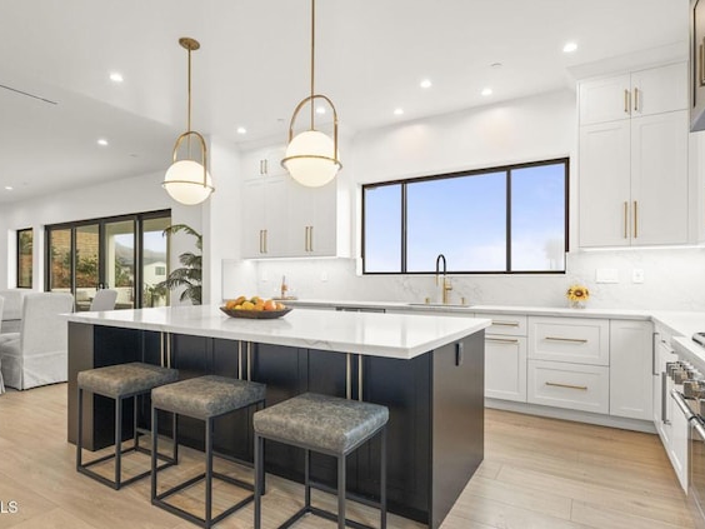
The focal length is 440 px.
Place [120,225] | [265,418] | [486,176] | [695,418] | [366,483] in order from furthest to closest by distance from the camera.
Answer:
[120,225] > [486,176] > [366,483] > [265,418] > [695,418]

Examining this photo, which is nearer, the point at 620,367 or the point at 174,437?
the point at 174,437

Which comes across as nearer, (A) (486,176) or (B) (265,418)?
(B) (265,418)

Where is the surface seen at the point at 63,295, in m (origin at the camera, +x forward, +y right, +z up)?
(4.68, -3.03, -0.33)

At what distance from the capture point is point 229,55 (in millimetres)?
3360

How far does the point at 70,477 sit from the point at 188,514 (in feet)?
3.04

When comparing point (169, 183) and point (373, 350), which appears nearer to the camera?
point (373, 350)

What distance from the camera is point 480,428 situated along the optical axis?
259 cm

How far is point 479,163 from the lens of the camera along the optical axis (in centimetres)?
424

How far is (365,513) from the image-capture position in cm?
208

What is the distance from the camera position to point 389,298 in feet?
15.8

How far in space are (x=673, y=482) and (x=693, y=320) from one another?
926 millimetres

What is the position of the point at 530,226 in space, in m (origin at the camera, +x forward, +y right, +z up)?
(4.14, 1.70, 0.36)

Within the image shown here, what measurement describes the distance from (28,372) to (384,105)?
4385 millimetres

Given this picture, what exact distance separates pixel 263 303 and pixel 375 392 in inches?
36.1

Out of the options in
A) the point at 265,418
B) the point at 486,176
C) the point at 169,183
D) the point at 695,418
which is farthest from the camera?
the point at 486,176

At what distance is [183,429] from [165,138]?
3769 mm

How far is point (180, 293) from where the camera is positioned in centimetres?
593

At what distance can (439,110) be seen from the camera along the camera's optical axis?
434cm

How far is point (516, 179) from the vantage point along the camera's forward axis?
4.21 meters

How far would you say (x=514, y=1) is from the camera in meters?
2.64

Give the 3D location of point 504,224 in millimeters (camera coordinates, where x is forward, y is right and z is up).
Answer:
(4287, 1501, 394)

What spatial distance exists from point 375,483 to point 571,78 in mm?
3414
